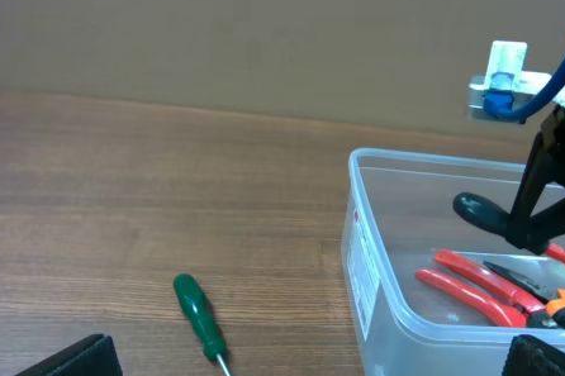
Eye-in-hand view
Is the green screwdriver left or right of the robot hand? left
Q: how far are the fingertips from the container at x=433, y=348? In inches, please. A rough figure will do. 5
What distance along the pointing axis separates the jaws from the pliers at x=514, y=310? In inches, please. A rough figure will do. 7
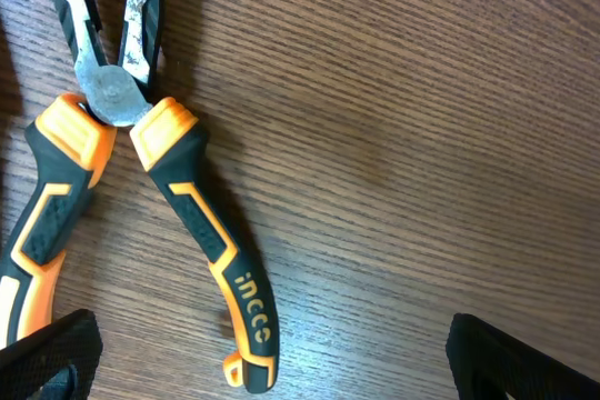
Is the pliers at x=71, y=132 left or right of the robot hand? left
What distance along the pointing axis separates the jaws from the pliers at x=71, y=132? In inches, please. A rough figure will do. 1
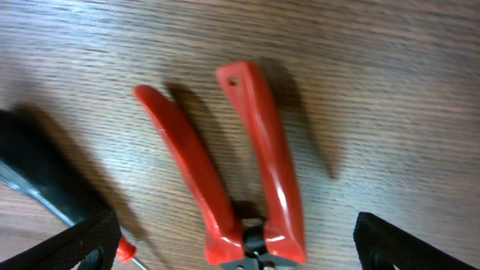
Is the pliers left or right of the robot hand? right
